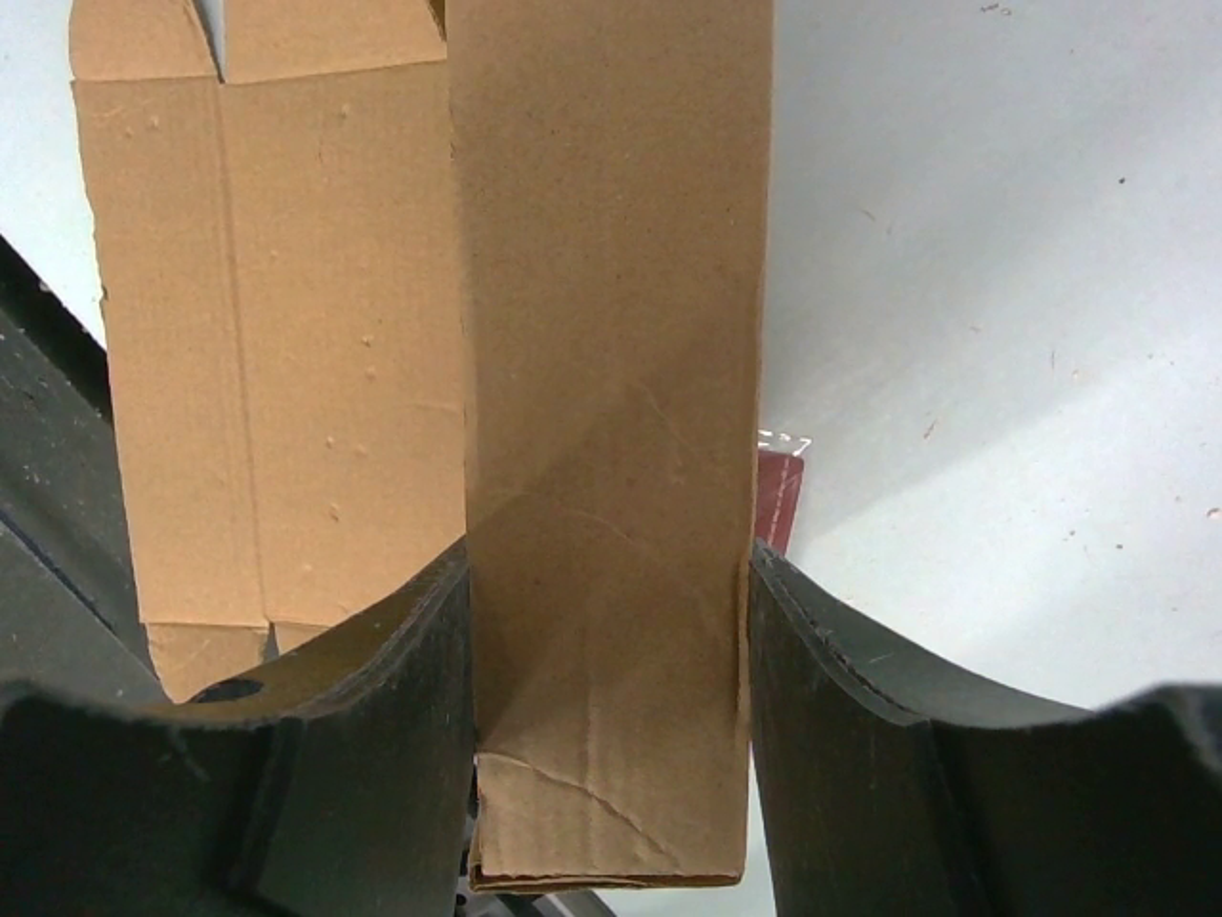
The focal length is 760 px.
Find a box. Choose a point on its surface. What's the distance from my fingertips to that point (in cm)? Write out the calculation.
Where the fingertips would meet: pixel (612, 541), depth ≈ 14.9 cm
Box: pixel (613, 119), depth ≈ 12.1 cm
Ahead = object depth - fingertip depth = 12.1 - 14.9 = -2.8 cm
Right of the fingertips ≈ 0.0 cm
Down from the fingertips ≈ -7.1 cm
Straight-line distance = √(ahead² + right² + down²) = √((-2.8)² + 0.0² + (-7.1)²) = 7.6 cm
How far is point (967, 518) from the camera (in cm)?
25.0
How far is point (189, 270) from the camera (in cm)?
23.2
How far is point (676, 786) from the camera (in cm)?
13.7
